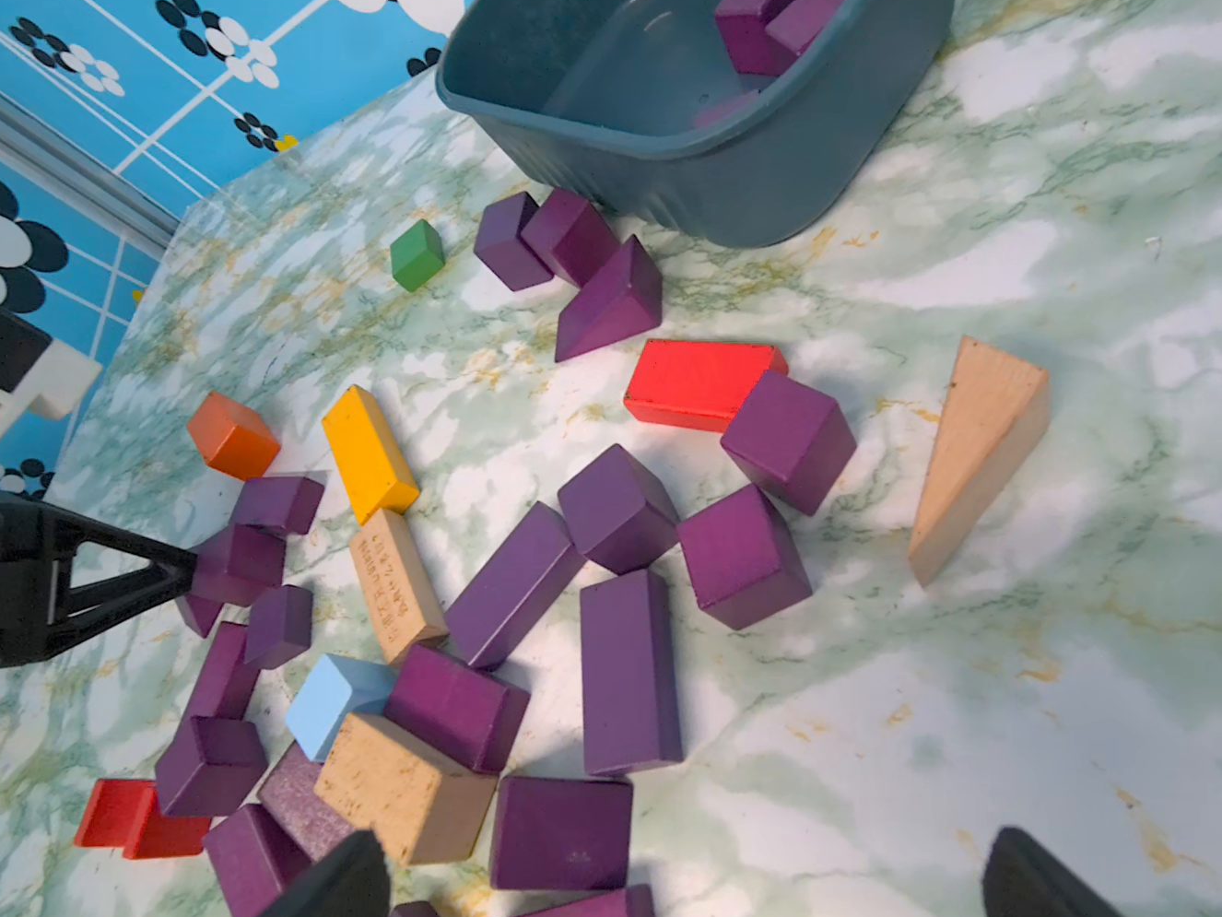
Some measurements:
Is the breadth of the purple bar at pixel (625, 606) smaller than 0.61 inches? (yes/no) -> no
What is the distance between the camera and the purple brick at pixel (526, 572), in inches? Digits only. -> 9.4
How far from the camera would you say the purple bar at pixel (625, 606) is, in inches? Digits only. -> 8.4
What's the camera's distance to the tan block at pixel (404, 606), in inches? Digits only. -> 10.3
